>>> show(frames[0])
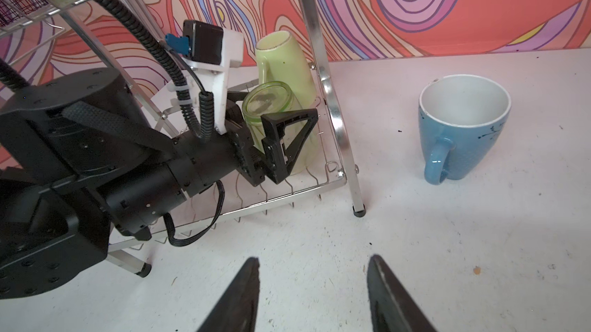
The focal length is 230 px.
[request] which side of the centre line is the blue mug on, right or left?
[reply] Right
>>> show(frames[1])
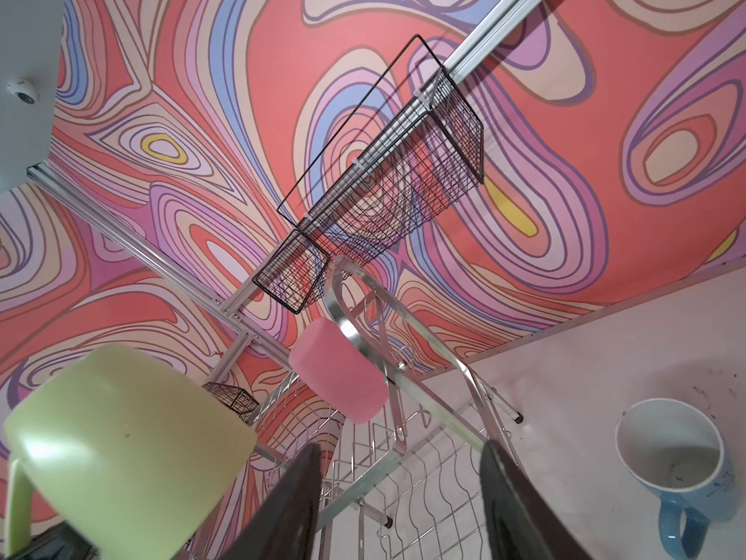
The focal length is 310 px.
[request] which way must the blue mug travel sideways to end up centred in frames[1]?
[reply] Left
